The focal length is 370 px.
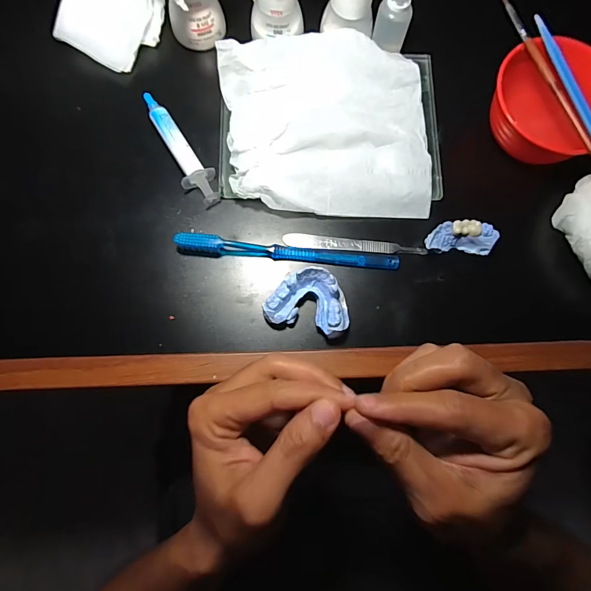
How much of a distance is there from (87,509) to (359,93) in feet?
4.542

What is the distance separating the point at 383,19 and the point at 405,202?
17.2 cm

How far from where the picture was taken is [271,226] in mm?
334

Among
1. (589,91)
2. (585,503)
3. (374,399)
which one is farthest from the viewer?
(585,503)

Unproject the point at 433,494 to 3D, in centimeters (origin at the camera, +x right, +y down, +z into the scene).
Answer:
(6.8, 9.9, 18.0)

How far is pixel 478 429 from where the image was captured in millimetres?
176

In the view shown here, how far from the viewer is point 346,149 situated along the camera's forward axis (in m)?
0.329

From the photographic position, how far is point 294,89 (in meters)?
0.336

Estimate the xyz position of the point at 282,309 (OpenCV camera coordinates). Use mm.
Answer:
(-10, 12, 300)

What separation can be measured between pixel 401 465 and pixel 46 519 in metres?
1.326

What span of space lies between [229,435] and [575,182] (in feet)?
1.190

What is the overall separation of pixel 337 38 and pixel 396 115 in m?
0.088

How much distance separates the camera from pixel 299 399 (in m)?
0.201

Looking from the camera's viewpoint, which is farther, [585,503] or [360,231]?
[585,503]

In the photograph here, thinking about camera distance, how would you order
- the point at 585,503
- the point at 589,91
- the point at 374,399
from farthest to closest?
the point at 585,503, the point at 589,91, the point at 374,399

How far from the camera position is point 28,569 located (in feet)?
3.444

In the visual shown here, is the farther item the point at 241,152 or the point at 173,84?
the point at 173,84

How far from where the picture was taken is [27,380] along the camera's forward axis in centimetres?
28.9

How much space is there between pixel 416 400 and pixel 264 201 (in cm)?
21.1

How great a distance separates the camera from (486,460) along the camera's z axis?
0.182 m

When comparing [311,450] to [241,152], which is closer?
[311,450]

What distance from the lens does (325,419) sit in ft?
0.620

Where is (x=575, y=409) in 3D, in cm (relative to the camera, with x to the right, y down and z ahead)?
(78.1, 31.7, 99.8)
